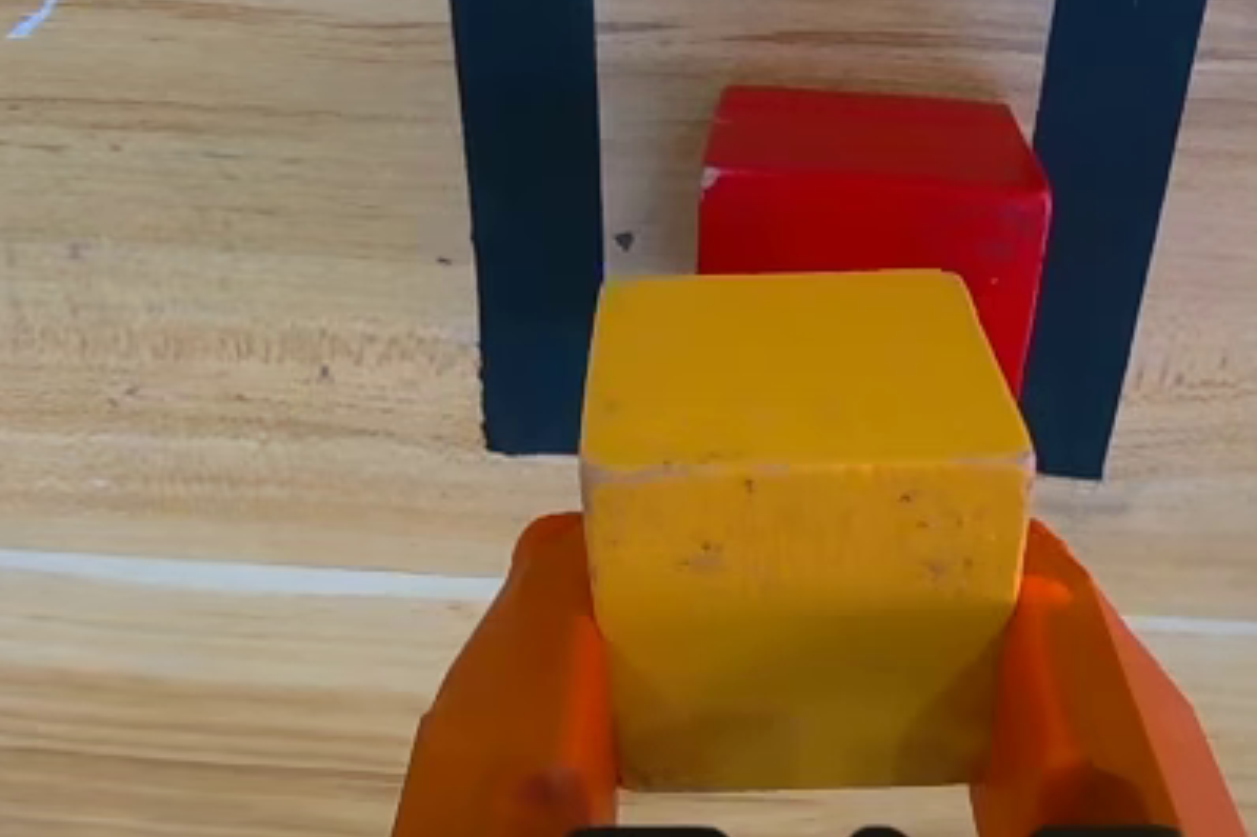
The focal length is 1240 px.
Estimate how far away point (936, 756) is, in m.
0.125
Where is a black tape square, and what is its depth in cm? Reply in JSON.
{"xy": [525, 121], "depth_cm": 17.8}
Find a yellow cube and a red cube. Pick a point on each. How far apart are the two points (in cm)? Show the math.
Yellow cube: pixel (803, 513), depth ~ 10.9 cm
Red cube: pixel (873, 232), depth ~ 14.2 cm
Difference in the image plane ~ 3.3 cm
Depth difference = 14.2 - 10.9 = 3.3 cm
Total distance = sqrt(difference in the image plane**2 + depth difference**2) = sqrt(3.3**2 + 3.3**2) = 4.7 cm
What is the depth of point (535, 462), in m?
0.208
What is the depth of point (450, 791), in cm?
10.0
